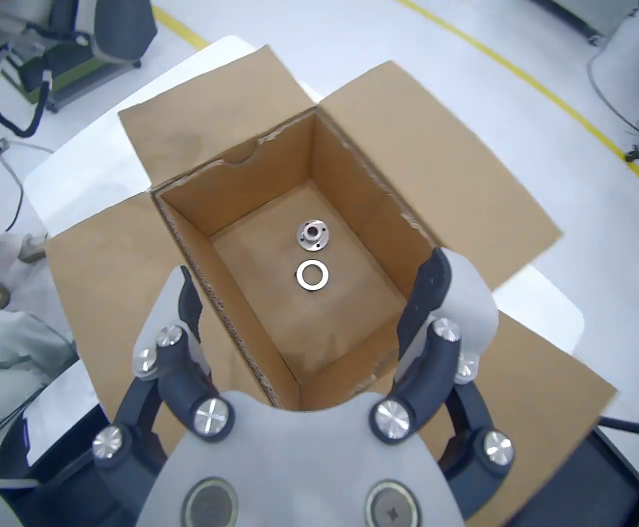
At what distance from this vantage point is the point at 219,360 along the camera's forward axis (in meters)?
0.217

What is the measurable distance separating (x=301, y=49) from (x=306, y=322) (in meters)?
1.828

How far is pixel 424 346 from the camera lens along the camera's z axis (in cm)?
7.1

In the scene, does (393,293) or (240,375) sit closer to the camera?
(240,375)

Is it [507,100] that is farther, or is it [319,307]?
[507,100]

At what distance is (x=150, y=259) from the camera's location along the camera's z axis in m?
0.239

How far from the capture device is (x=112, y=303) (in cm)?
22.1

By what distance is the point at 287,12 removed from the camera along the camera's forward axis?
1.611m

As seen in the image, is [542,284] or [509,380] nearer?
[509,380]

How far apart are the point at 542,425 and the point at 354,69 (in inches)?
72.04

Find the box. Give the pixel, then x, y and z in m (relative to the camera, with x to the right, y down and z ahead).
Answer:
(249, 199), at (-0.097, -0.090, 0.384)

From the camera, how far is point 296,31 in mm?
1543

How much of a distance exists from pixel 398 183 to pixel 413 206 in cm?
3.1

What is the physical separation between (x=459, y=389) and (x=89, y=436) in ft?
2.804

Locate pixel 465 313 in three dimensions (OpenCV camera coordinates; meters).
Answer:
(0.049, 0.018, 0.073)

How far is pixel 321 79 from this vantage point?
1.408 metres

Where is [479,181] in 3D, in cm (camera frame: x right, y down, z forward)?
(19.1, -8.3, 25.6)

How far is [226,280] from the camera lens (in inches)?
13.17

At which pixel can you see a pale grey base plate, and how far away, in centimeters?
(300, 464), 4.9 centimeters
